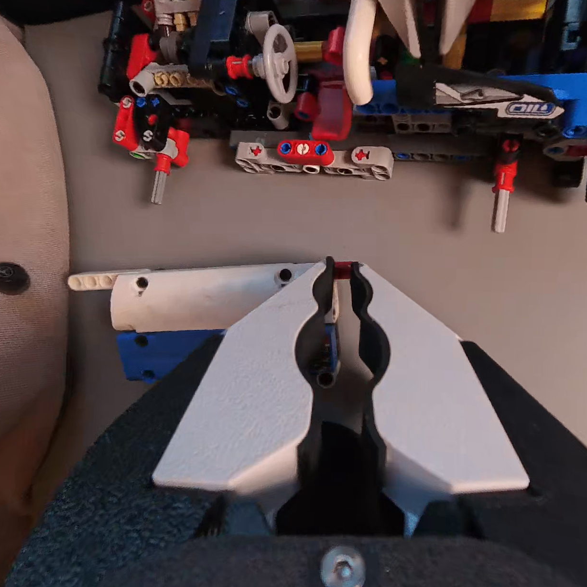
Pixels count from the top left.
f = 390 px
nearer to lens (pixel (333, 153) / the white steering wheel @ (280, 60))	white steering wheel @ (280, 60)
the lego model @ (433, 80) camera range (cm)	10
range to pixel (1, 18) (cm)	28
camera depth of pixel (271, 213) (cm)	19
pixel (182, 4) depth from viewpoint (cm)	17
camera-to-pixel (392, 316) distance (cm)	10
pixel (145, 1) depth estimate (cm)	19
